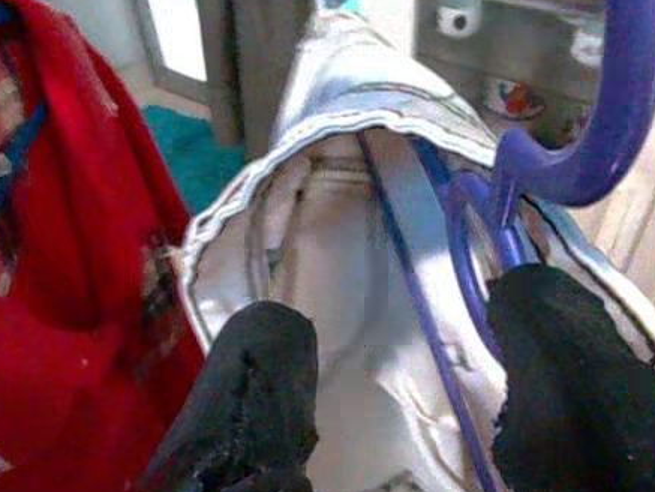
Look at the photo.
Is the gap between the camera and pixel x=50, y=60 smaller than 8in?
No
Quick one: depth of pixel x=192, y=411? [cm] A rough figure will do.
Around 7cm
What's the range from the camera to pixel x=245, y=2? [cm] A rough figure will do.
Around 104cm
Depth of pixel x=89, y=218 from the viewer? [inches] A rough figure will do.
Around 13in
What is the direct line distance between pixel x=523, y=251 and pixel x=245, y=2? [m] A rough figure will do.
Around 1.02m
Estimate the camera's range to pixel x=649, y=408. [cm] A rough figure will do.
Around 6cm
